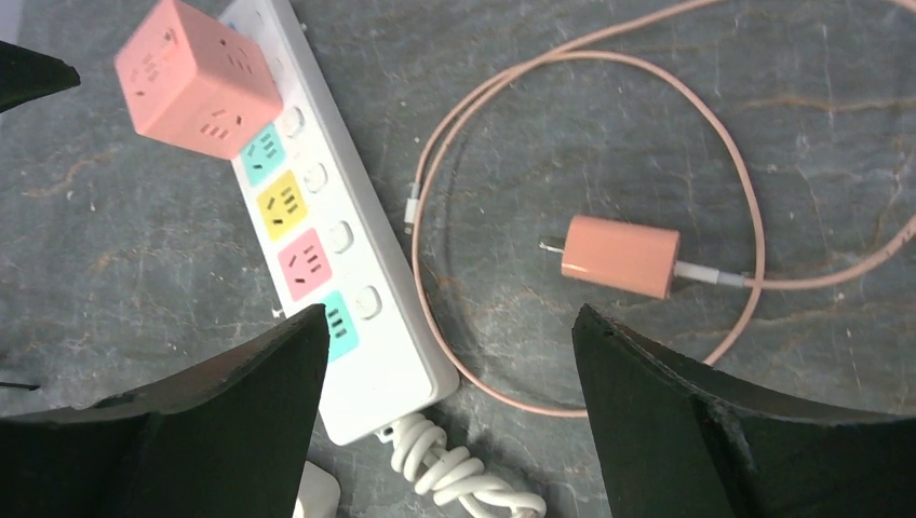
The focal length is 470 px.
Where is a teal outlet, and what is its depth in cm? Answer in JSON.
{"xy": [261, 153], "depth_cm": 29.8}
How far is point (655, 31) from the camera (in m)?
0.22
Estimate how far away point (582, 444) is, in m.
0.23
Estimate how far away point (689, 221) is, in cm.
21.2
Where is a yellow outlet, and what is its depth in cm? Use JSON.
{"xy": [281, 204], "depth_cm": 28.7}
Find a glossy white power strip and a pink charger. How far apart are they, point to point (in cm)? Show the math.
Glossy white power strip: pixel (392, 375), depth: about 24.2 cm
Pink charger: pixel (199, 86), depth: about 24.8 cm
Difference across the image: about 18.5 cm
Depth difference = 24.8 - 24.2 = 0.6 cm
Distance = sqrt(difference across the image^2 + depth difference^2) = sqrt(18.5^2 + 0.6^2) = 18.5 cm
